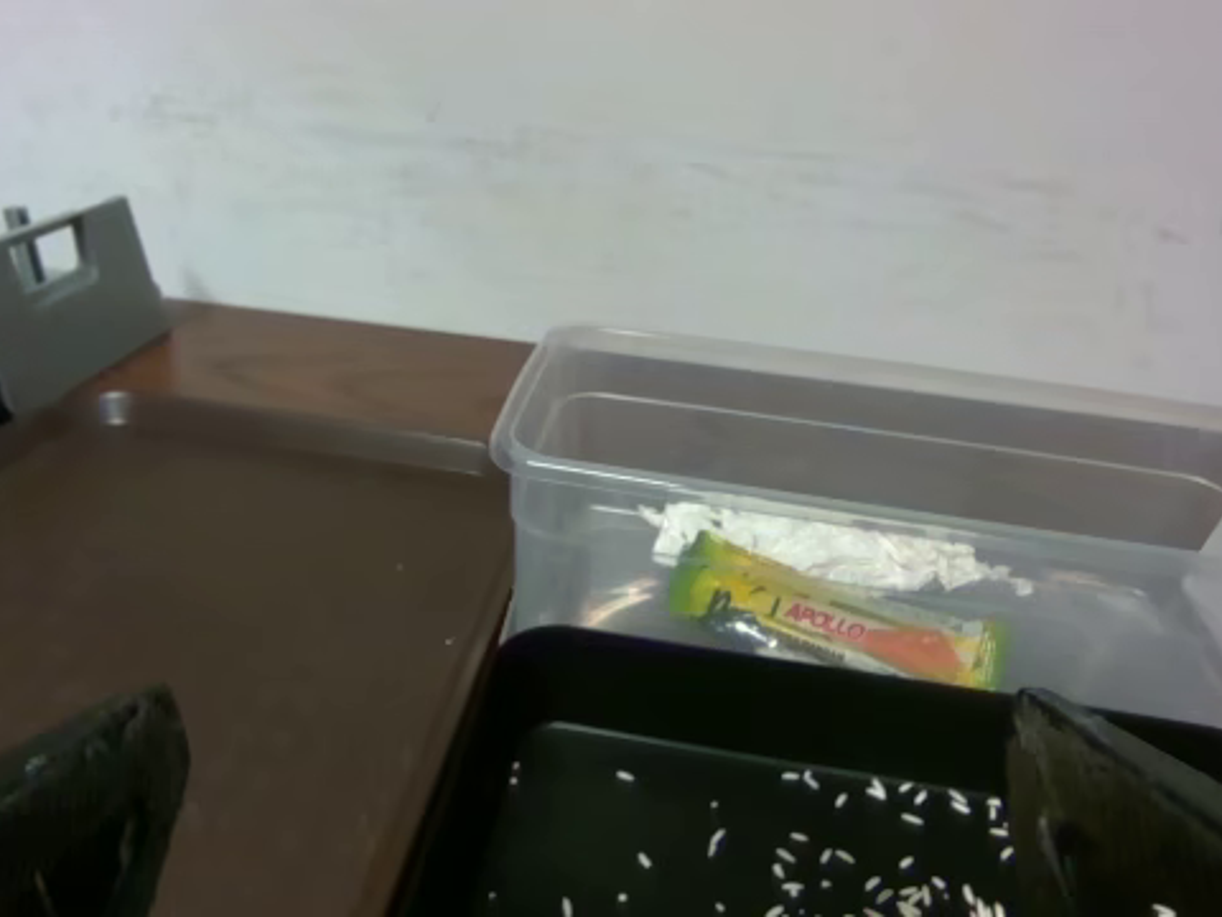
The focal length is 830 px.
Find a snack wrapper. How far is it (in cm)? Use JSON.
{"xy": [805, 620], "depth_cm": 31.3}
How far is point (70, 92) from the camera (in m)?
0.595
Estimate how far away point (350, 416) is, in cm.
51.1
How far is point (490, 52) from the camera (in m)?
0.530
